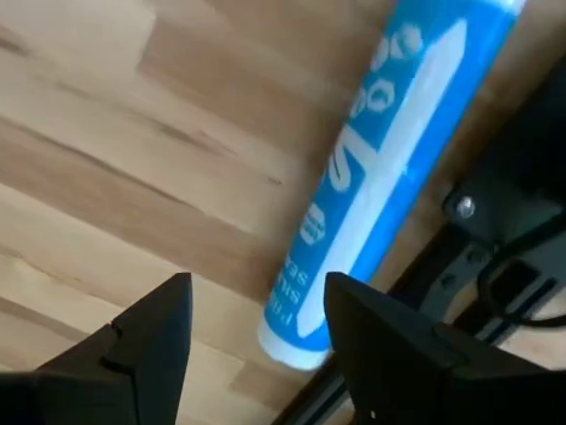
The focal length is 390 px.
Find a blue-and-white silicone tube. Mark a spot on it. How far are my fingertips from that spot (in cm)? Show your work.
Where the fingertips would meet: pixel (264, 285), depth ≈ 10.9 cm
Blue-and-white silicone tube: pixel (446, 34), depth ≈ 15.3 cm
Ahead = object depth − fingertip depth = 15.3 − 10.9 = 4.4 cm
Right of the fingertips ≈ 7.6 cm
Down from the fingertips ≈ -9.1 cm
Straight-line distance = √(ahead² + right² + down²) = √(4.4² + 7.6² + (-9.1)²) = 12.6 cm
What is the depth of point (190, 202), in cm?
24.1
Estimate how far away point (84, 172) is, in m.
0.236
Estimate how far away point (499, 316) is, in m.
0.234
